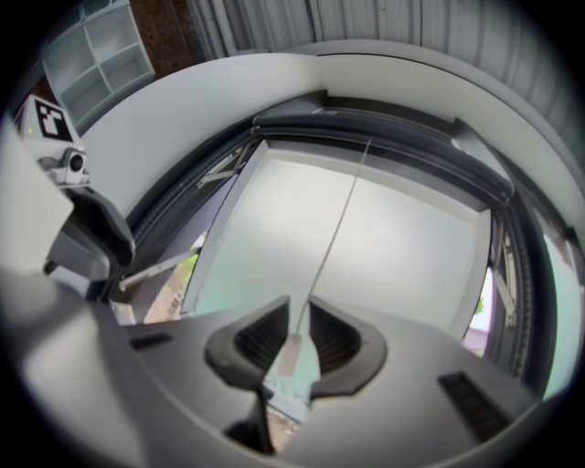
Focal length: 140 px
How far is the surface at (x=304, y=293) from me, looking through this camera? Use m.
0.329 meters
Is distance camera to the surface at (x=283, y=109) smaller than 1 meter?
yes
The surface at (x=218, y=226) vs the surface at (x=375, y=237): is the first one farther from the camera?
yes
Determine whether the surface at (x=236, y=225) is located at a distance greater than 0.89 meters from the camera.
no
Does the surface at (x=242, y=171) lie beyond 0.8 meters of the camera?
no
